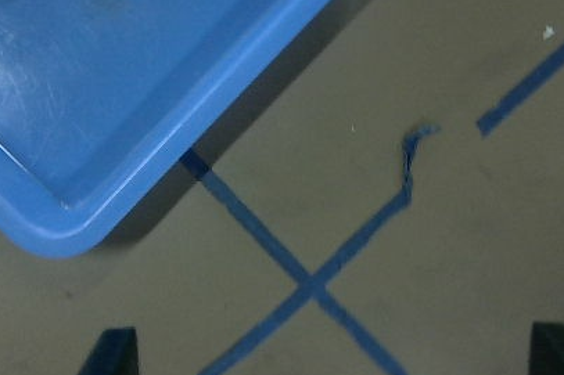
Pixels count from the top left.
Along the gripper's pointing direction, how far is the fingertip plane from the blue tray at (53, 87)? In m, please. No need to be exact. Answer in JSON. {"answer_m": 0.23}
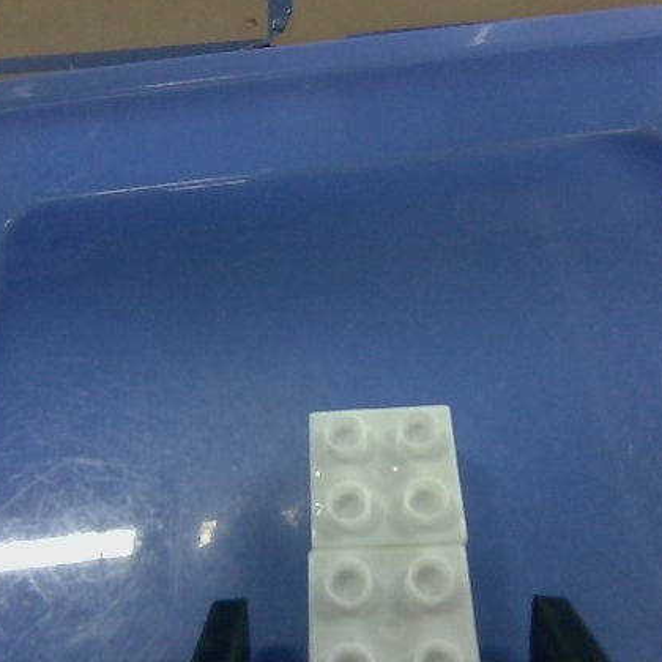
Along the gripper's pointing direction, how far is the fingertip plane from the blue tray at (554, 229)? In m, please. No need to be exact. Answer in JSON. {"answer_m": 0.07}
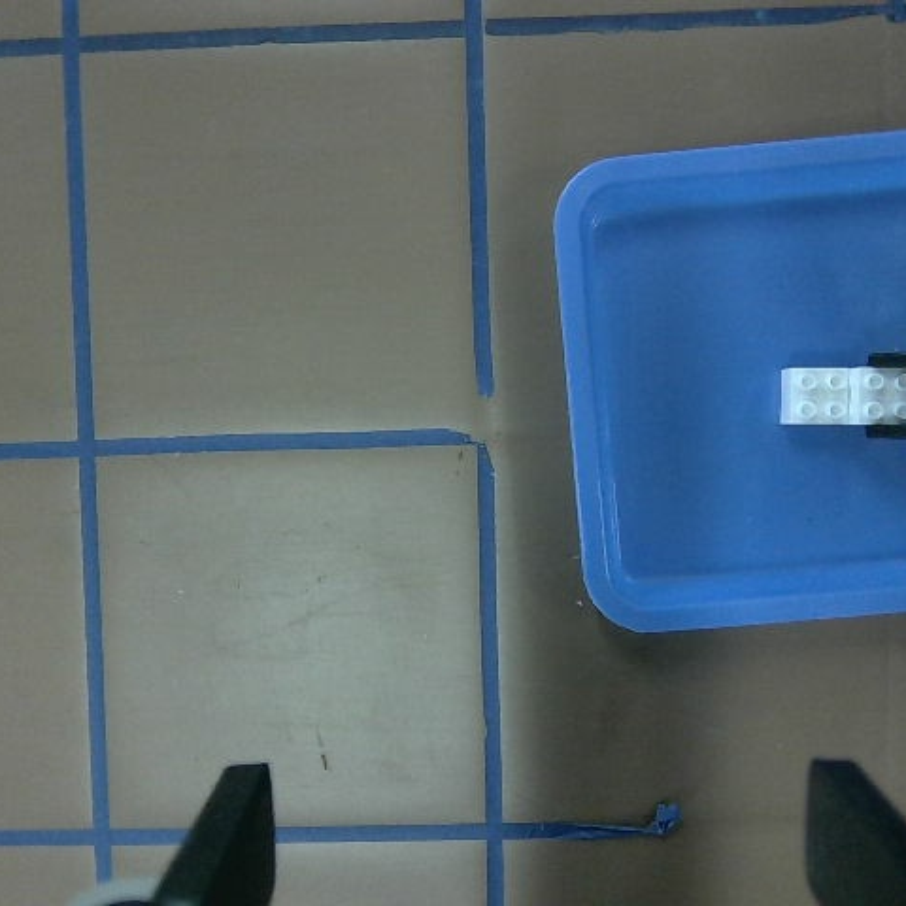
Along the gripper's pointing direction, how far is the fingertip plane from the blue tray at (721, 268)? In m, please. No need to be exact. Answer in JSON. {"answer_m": 0.37}
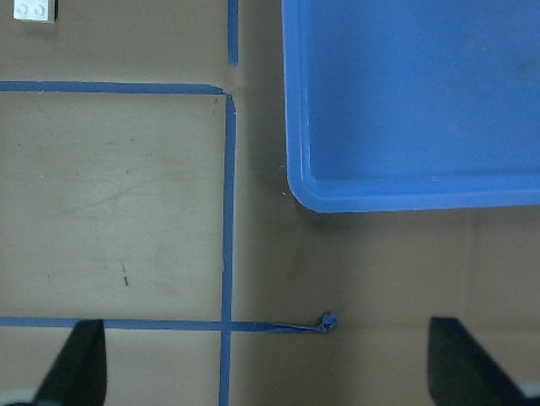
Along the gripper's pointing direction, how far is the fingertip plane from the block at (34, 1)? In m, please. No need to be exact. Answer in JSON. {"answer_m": 0.35}
